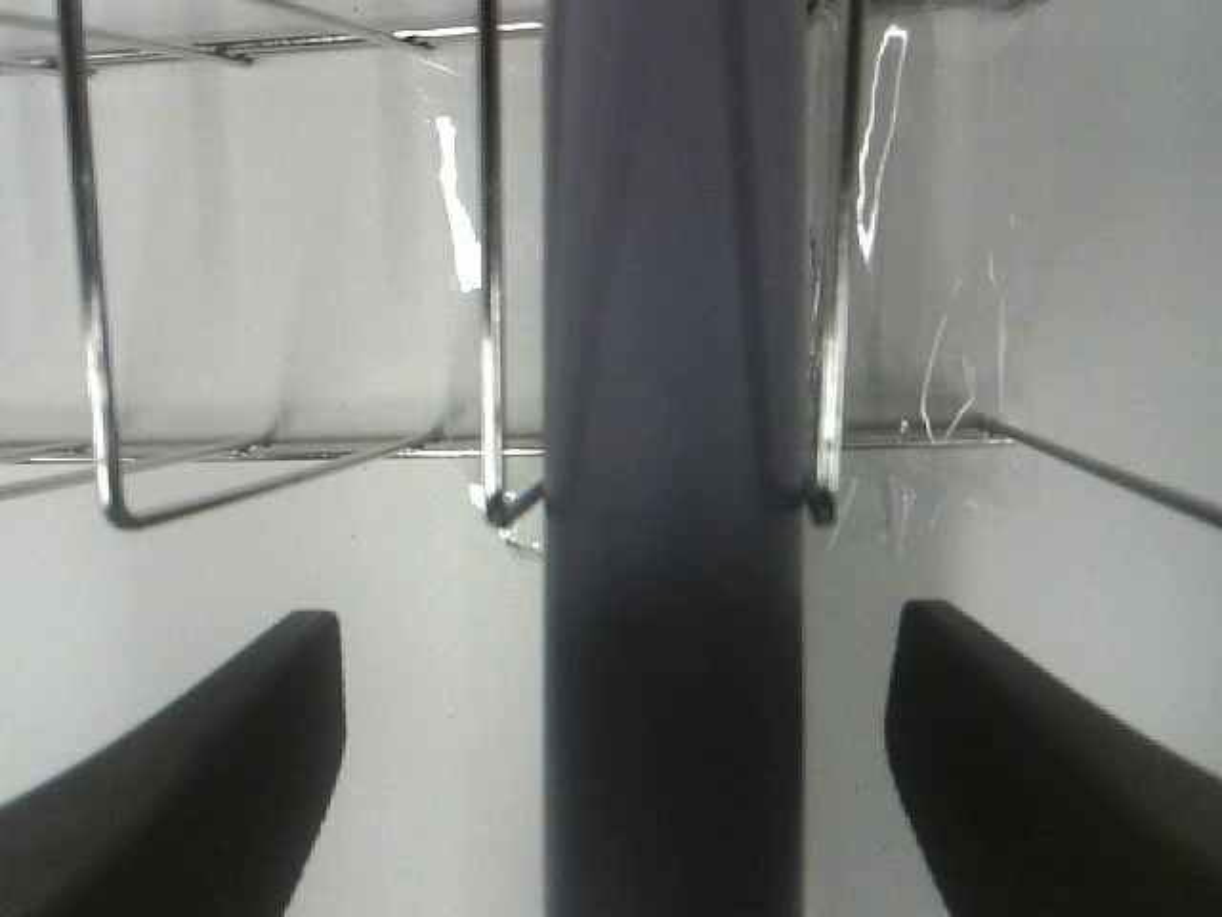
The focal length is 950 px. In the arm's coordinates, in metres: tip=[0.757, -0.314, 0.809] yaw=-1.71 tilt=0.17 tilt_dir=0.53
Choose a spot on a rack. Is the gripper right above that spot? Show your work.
Rack: pixel (104, 459)
Where the gripper would land: (643, 488)
Offset right in the picture ≈ -0.119 m
Offset up in the picture ≈ 0.001 m
Picture right, in the arm's axes = (cos(yaw), sin(yaw)) = (cos(-1.71), sin(-1.71)) = (-0.139, -0.990)
Picture up, in the arm's axes = (-sin(yaw), cos(yaw)) = (0.990, -0.139)
Move = offset right × picture right + offset up × picture up = -0.119 × (-0.139, -0.990) + 0.001 × (0.990, -0.139) = (0.018, 0.118) m
New position = tip + move = (0.757, -0.314) + (0.018, 0.118) = (0.775, -0.196) m
Length of the move = √(0.018² + 0.118²) = 0.119 m
Lined up (within 0.02 m)? 0.119 ≥ 0.02, so no
